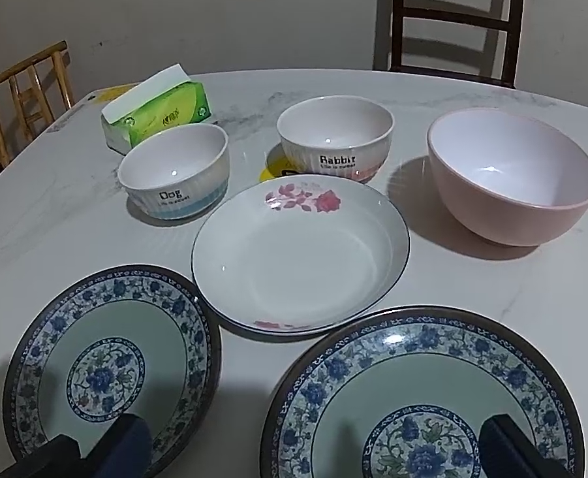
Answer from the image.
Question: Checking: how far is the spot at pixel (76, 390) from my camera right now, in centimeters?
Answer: Approximately 26.3 centimeters

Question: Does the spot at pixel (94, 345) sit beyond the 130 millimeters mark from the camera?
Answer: Yes

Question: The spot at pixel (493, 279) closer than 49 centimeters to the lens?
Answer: Yes

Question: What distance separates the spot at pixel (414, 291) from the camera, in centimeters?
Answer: Approximately 29.7 centimeters

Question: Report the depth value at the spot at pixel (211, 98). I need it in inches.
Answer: Approximately 24.3 inches

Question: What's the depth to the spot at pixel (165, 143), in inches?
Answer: Approximately 16.4 inches

